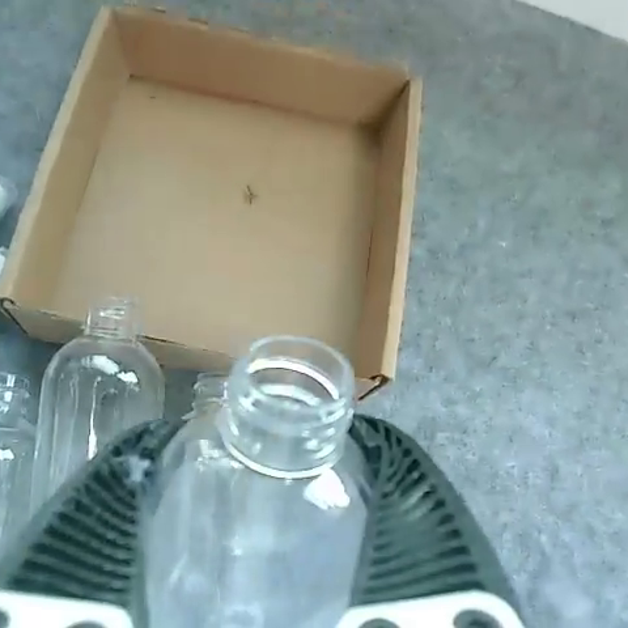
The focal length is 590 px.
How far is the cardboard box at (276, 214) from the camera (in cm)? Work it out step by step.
Real size: about 15.4 cm
Endpoints: (40, 161), (409, 245)
Size in pixels = sqrt((409 - 40)^2 + (245 - 161)^2) = 378 px
Depth = focal length * real size / size in pixels = 590 * 15.4 / 378 = 24.0 cm
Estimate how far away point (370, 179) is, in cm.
30.5
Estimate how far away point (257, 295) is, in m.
0.274
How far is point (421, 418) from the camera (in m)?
0.265
